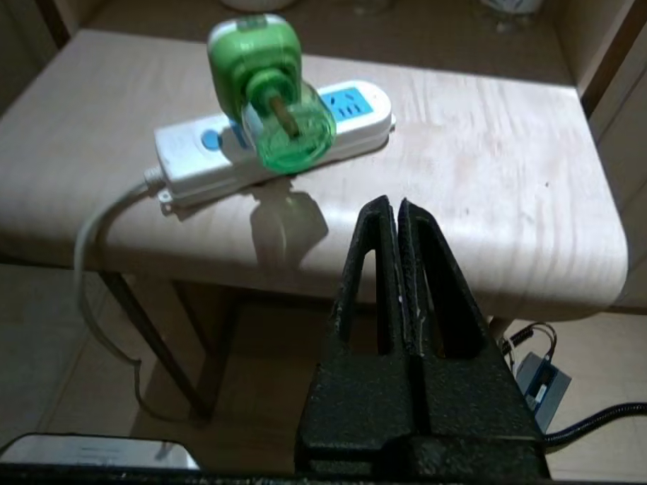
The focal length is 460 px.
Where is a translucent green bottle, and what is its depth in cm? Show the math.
Position in the image: (266, 98)
Edge pixels: (236, 20), (303, 169)
Span in the image = sqrt((303 - 236)**2 + (169 - 20)**2) = 163 px
Real span ~ 8.8 cm
Depth = focal length * real span / span in the image = 460 * 8.8 / 163 = 24.8 cm
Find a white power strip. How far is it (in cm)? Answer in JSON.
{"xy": [210, 164], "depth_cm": 29.9}
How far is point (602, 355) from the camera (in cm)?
113.3
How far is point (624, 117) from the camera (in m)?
0.693
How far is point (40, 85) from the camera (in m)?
0.384
